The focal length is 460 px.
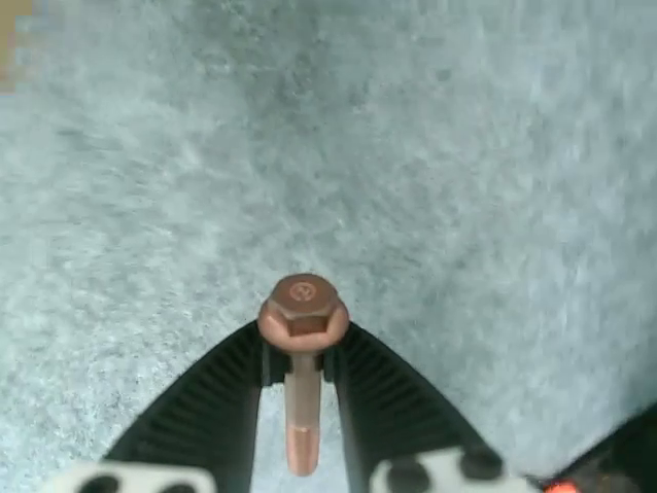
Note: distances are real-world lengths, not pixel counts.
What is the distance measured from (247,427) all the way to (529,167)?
16.3 centimetres

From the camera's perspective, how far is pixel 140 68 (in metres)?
0.19

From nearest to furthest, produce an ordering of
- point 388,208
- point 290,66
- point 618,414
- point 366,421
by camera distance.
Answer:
1. point 366,421
2. point 290,66
3. point 388,208
4. point 618,414

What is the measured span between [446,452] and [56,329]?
21.5 cm

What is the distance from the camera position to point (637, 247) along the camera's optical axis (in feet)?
0.69

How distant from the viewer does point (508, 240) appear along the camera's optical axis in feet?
0.69

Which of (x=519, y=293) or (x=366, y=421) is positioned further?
(x=519, y=293)

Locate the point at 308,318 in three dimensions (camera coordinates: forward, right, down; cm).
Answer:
(11.2, -0.5, 1.7)

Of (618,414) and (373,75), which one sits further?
(618,414)

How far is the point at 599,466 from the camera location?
0.25 m

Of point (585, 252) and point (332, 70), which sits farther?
point (585, 252)

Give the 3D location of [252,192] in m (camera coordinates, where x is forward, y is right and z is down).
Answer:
(0.204, -0.033, -0.024)

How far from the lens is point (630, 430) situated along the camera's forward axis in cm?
24.3

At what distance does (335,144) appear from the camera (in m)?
0.20

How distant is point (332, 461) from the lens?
253mm

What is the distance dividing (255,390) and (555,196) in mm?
161

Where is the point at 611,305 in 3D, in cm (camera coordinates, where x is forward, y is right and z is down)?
(22.1, 13.3, 2.8)

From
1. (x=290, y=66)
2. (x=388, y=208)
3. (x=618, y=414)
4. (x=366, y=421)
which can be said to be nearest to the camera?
(x=366, y=421)

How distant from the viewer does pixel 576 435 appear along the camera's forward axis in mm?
245

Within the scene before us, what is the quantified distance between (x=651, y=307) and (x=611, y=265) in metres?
0.03

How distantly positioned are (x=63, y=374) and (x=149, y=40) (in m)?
0.17

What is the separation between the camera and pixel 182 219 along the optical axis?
209mm

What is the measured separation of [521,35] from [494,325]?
0.421 ft
